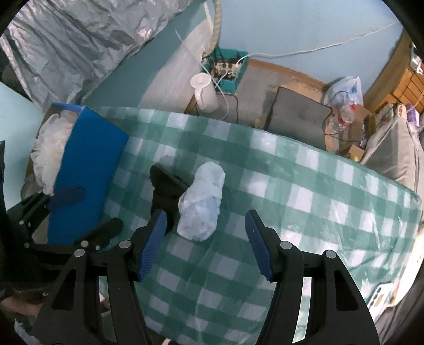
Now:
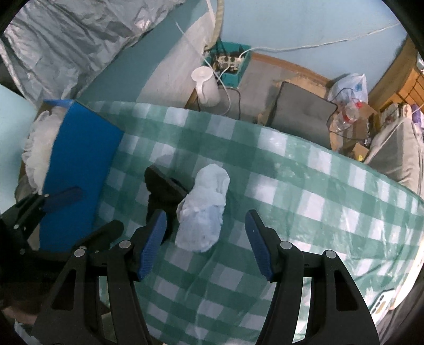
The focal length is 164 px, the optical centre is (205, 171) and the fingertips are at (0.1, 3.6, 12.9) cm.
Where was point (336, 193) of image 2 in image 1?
[325, 187]
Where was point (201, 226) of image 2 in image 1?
[200, 214]
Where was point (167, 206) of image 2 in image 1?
[170, 200]
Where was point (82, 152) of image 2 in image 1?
[91, 153]
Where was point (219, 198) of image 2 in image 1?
[216, 191]
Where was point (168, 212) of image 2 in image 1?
[168, 212]
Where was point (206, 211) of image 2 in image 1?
[204, 201]
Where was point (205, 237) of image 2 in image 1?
[203, 223]
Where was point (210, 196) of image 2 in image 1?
[208, 189]
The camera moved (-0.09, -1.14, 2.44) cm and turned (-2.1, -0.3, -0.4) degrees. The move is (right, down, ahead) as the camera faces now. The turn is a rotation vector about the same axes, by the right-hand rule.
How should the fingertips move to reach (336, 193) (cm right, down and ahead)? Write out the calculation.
Match in image 1: (325, 187)
Lens distortion: too large to triangulate
Depth ≈ 15.5 cm
Right of the camera ≈ 16.5 cm
Down from the camera ≈ 2.7 cm
From the fingertips = (right, down, depth) - fingertips = (16.5, 2.7, 15.5) - (0.1, 3.6, 12.9) = (16.4, -0.9, 2.6) cm
Between the fingers? no
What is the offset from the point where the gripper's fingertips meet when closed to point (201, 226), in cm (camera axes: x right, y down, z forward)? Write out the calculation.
Match in image 1: (200, 214)
Lens distortion: too large to triangulate
Depth ≈ 14.0 cm
Right of the camera ≈ -0.4 cm
Down from the camera ≈ 4.9 cm
From the fingertips = (right, down, depth) - fingertips = (-0.4, 4.9, 14.0) - (0.1, 3.6, 12.9) = (-0.5, 1.3, 1.1) cm
Between the fingers? maybe
